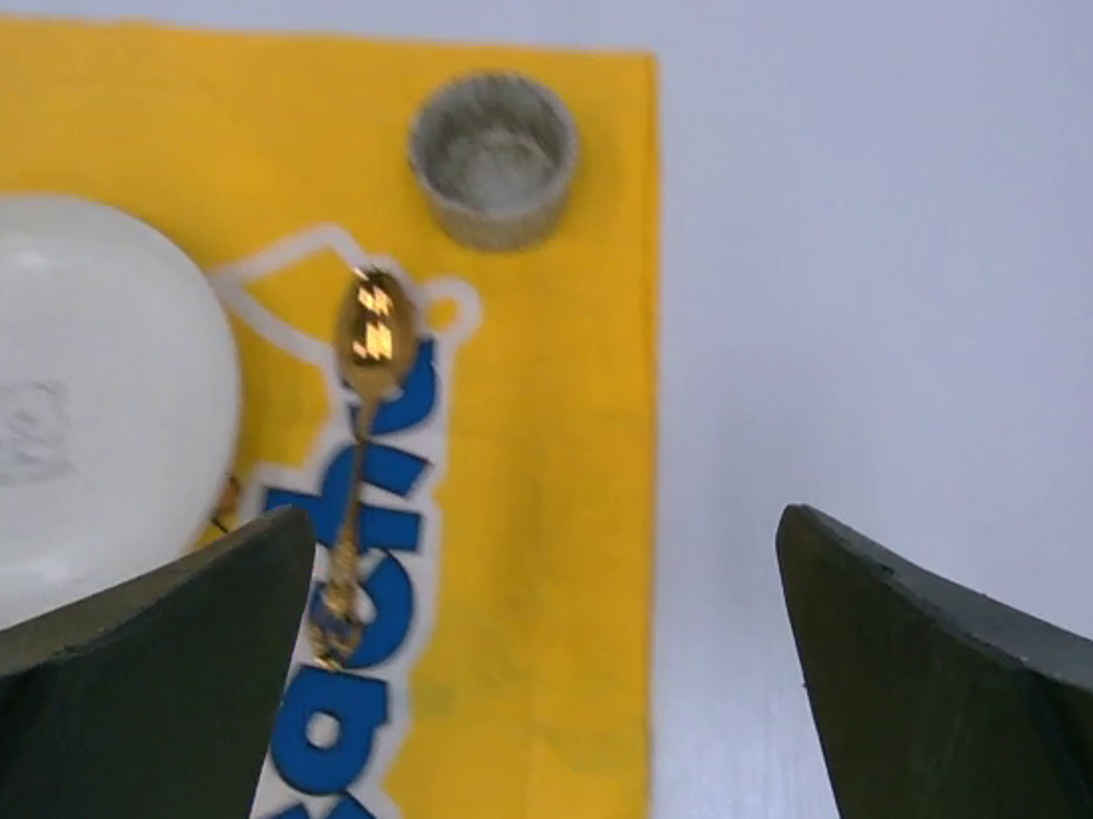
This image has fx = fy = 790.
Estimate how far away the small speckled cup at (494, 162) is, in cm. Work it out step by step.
Physical size: about 7.6 cm
Edges: (494, 72), (494, 248)
Size in the image = 248 - 72 = 176 px
Depth = focal length * physical size / size in the image = 790 * 7.6 / 176 = 34.1 cm
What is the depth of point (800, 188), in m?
0.370
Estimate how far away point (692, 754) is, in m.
0.299
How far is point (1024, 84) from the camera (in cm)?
39.0
